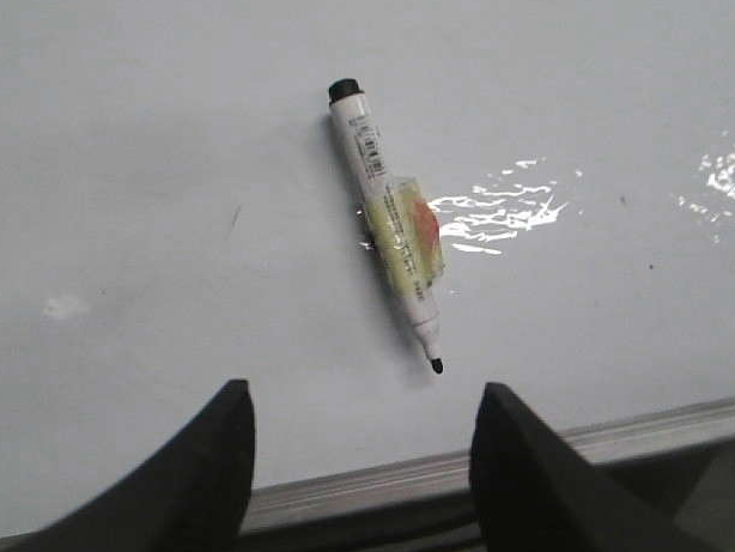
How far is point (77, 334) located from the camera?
0.265m

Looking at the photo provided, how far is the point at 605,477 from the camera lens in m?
0.083

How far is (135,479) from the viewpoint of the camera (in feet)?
0.258

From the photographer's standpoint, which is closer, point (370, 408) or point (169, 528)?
point (169, 528)

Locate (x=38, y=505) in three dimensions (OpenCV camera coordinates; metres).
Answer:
(-0.149, 0.104, 0.273)

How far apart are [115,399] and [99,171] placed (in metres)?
0.102

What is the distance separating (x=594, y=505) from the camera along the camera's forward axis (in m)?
0.075

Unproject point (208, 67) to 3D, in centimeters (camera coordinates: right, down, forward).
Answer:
(-6.9, -9.0, 25.4)

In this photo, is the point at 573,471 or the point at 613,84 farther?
the point at 613,84

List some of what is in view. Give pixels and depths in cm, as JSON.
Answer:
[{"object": "marker", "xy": [389, 225], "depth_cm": 24.2}, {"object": "whiteboard", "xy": [139, 171], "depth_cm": 25.8}]

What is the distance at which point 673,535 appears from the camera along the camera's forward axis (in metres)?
0.069

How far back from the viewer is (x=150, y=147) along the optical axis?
257 millimetres

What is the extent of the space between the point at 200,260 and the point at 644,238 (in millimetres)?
204

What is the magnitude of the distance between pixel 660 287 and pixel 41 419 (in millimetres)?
289

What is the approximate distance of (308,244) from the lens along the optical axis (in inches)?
10.48

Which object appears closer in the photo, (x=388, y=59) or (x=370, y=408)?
(x=388, y=59)

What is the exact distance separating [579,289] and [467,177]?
0.075 metres

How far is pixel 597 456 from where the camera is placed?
284 millimetres
